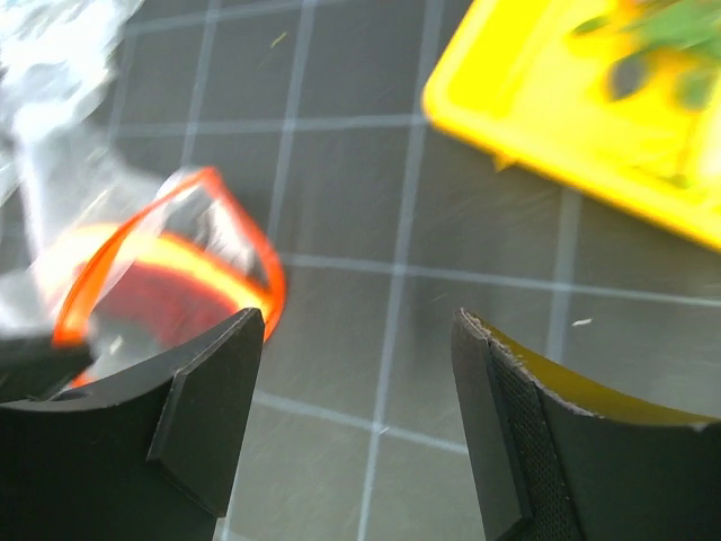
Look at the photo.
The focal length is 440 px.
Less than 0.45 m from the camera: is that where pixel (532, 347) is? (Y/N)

Y.

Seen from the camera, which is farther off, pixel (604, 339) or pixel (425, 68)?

Pixel (425, 68).

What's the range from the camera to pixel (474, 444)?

0.118 m.

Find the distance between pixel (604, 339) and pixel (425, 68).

0.218 m.

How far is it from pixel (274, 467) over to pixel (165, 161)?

0.282 m.

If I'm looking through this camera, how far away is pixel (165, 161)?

0.403 m.

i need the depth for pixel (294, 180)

0.347 m.

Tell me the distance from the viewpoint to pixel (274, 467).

0.324 m.

